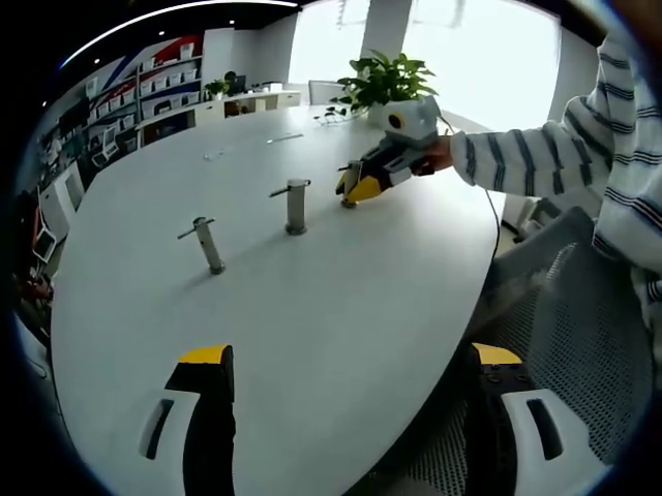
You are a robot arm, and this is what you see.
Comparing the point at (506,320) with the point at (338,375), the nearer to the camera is the point at (338,375).
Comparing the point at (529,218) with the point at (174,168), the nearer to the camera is the point at (174,168).
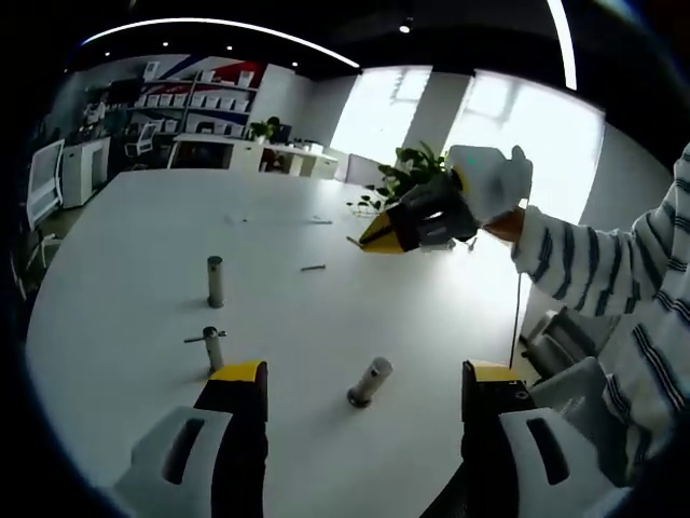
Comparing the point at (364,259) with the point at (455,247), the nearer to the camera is the point at (364,259).
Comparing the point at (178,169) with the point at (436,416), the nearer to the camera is the point at (436,416).
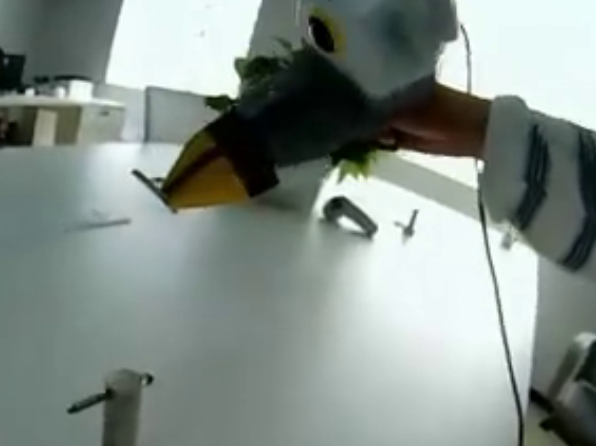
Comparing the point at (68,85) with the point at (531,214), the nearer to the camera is the point at (531,214).
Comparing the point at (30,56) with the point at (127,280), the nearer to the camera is the point at (127,280).
